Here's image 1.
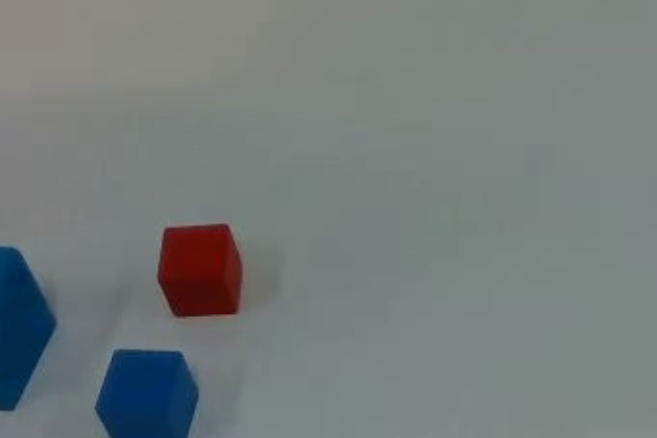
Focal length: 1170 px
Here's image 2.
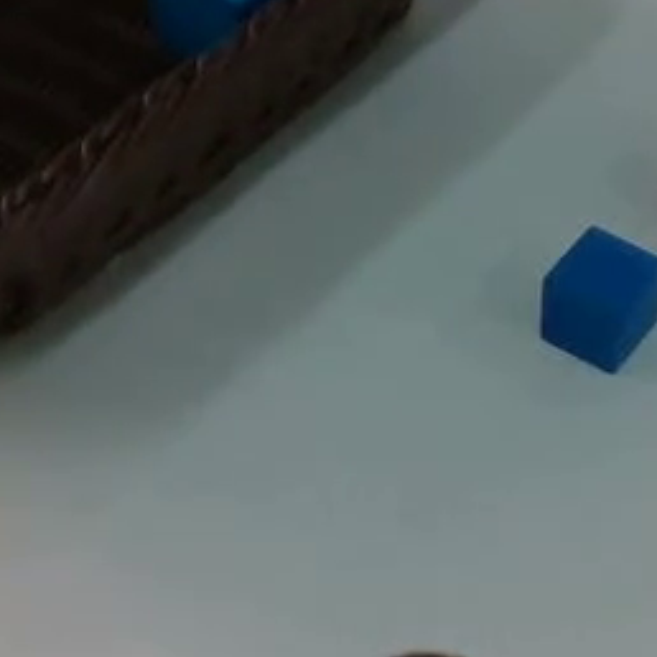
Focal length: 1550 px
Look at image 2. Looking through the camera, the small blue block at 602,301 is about 19.0 inches away.
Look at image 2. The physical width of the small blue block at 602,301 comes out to 1.5 inches.
